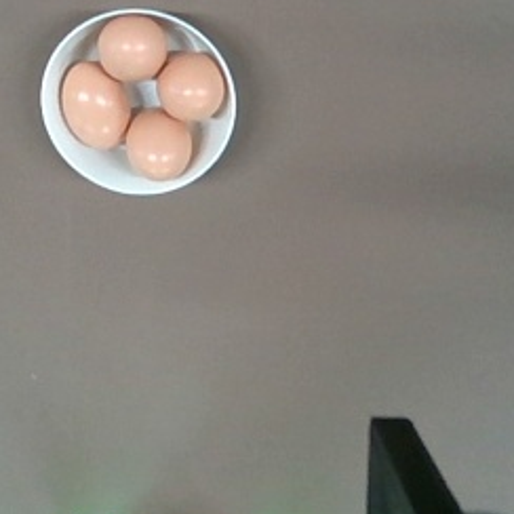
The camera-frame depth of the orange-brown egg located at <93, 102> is 19.9 inches.
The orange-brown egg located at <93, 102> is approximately 1.7 inches in width.
